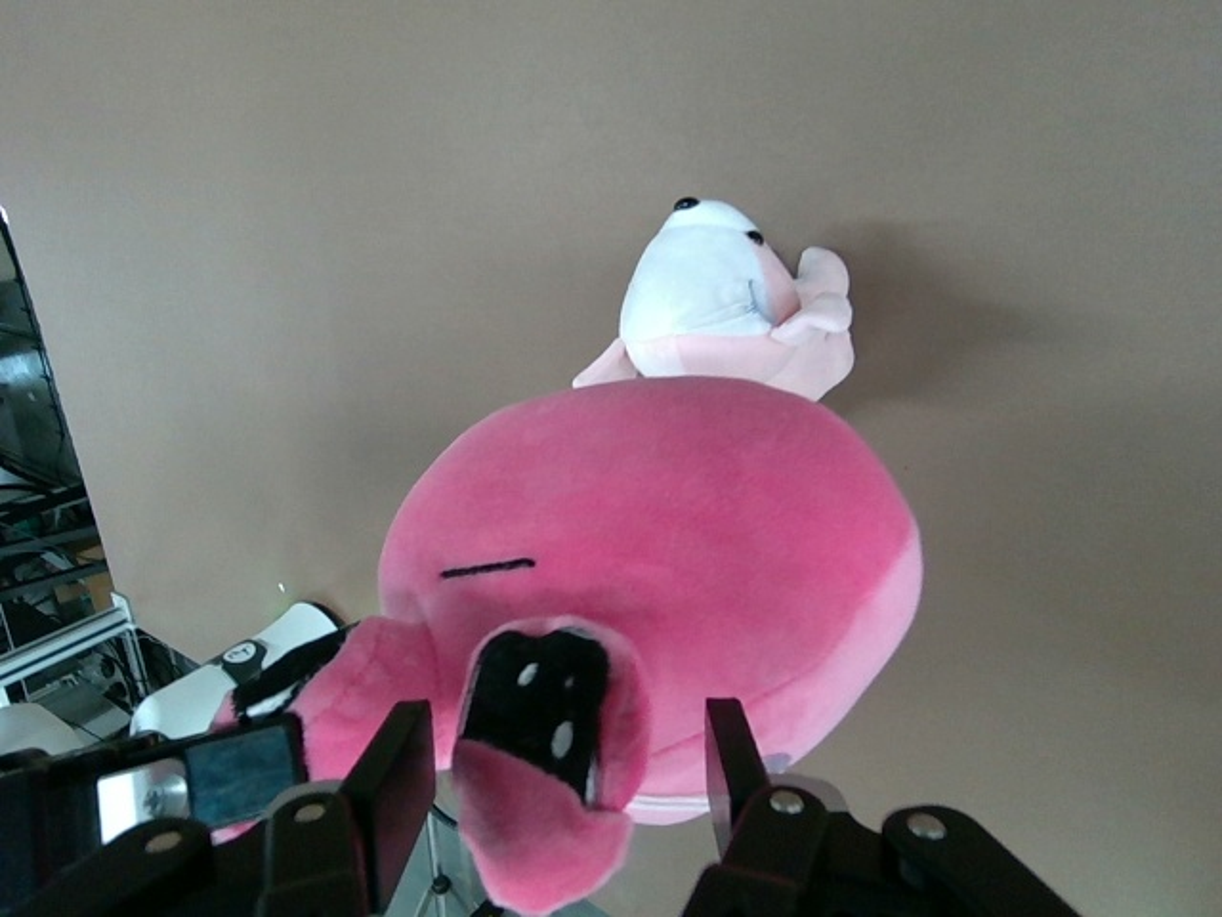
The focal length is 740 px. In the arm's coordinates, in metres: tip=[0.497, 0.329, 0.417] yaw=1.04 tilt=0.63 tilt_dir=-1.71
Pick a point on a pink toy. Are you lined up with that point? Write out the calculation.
Pink toy: at (617, 554)
Spot straight below the gripper: (567, 730)
Offset right in the picture: about -0.013 m (measured in the arm's xy plane; from this camera angle, the point appears right of the landing spot)
Offset up in the picture: about 0.022 m
Picture right, in the arm's axes = (cos(yaw), sin(yaw)) = (cos(1.04), sin(1.04)) = (0.506, 0.862)
Picture up, in the arm's axes = (-sin(yaw), cos(yaw)) = (-0.862, 0.506)
Move = offset right * picture right + offset up * picture up = -0.013 * (0.506, 0.862) + 0.022 * (-0.862, 0.506) = (-0.026, 0.000) m
New position = tip + move = (0.497, 0.329) + (-0.026, 0.000) = (0.471, 0.329) m
Distance to move = sqrt((-0.026)^2 + 0.000^2) = 0.026 m
Lined up (within 0.02 m)? 0.026 >= 0.02, so no
